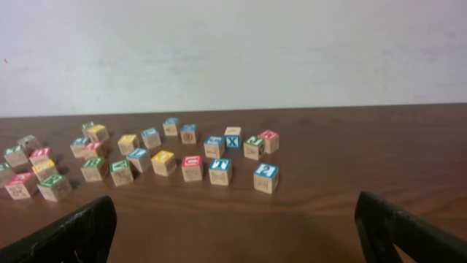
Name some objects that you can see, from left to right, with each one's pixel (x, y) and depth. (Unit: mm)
- wooden alphabet block: [17, 155]; 470 mm
- wooden alphabet block: [23, 185]; 376 mm
- wooden alphabet block: [47, 168]; 407 mm
- wooden alphabet block: [55, 187]; 369 mm
- wooden alphabet block: [77, 147]; 473 mm
- wooden alphabet block: [95, 169]; 400 mm
- wooden alphabet block: [120, 171]; 388 mm
- wooden alphabet block: [127, 143]; 466 mm
- wooden alphabet block: [140, 158]; 414 mm
- wooden alphabet block: [151, 139]; 489 mm
- wooden alphabet block: [164, 163]; 397 mm
- wooden alphabet block: [171, 125]; 523 mm
- wooden alphabet block: [188, 132]; 487 mm
- wooden alphabet block: [192, 166]; 382 mm
- wooden alphabet block: [214, 146]; 434 mm
- wooden alphabet block: [220, 169]; 367 mm
- wooden alphabet block: [233, 135]; 462 mm
- wooden alphabet block: [254, 147]; 422 mm
- wooden alphabet block: [265, 176]; 345 mm
- wooden alphabet block: [271, 139]; 437 mm

